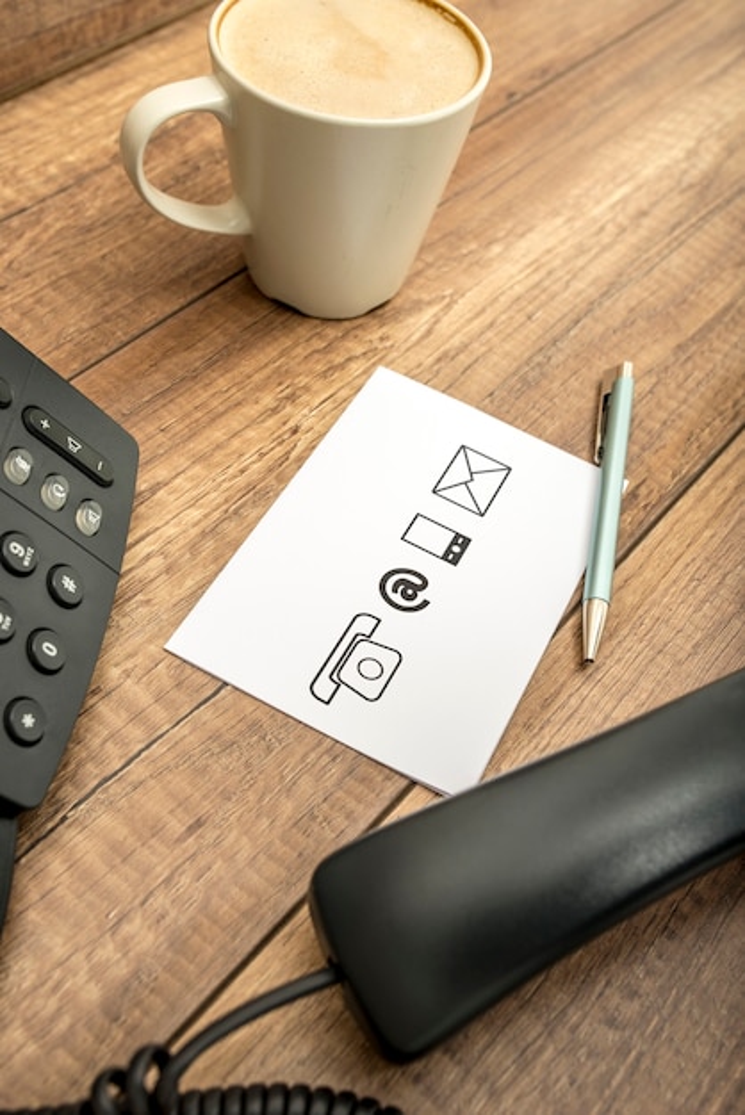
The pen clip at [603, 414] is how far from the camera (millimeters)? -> 628
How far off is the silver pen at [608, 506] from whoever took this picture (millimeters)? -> 593
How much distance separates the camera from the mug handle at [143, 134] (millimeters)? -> 583
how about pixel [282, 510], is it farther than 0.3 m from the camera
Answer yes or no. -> Yes
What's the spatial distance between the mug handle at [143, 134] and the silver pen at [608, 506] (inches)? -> 8.2
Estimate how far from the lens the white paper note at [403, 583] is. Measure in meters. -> 0.569
